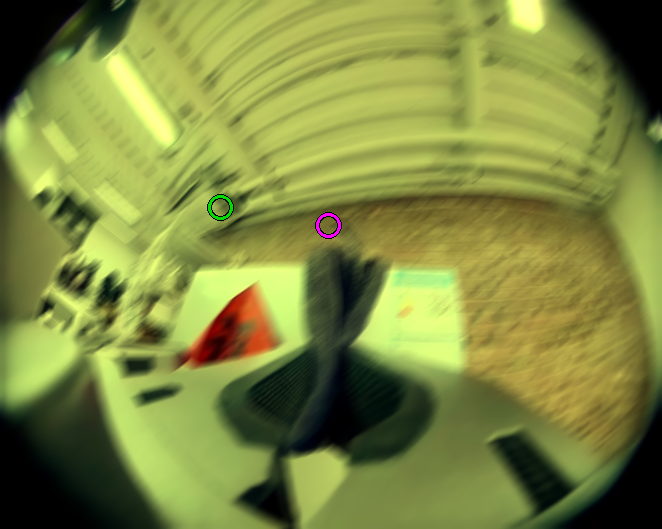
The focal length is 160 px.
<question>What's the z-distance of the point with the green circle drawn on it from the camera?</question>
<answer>154.9 cm</answer>
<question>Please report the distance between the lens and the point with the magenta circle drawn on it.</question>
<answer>117.6 cm</answer>
